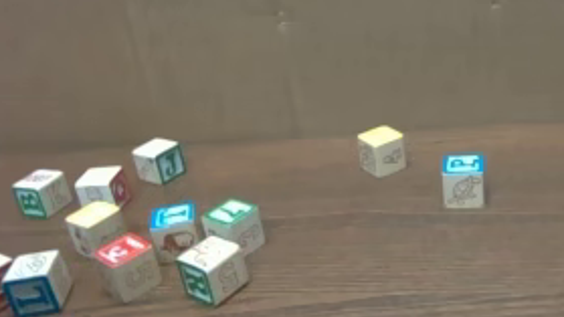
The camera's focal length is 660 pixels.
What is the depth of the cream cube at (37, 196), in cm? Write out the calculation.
Real size ≈ 4.3 cm
Opposite edges: (21, 207), (64, 180)
Apparent size = √((64 − 21)² + (207 − 180)²) = 51 px
Depth = focal length × real size / apparent size = 660 × 4.3 / 51 = 55.6 cm
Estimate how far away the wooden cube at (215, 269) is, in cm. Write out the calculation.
Real size ≈ 4.4 cm
Opposite edges: (184, 289), (241, 253)
Apparent size = √((241 − 184)² + (289 − 253)²) = 67 px
Depth = focal length × real size / apparent size = 660 × 4.4 / 67 = 43.3 cm
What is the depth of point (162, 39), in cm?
62.9
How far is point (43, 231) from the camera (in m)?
0.54
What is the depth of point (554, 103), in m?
0.61
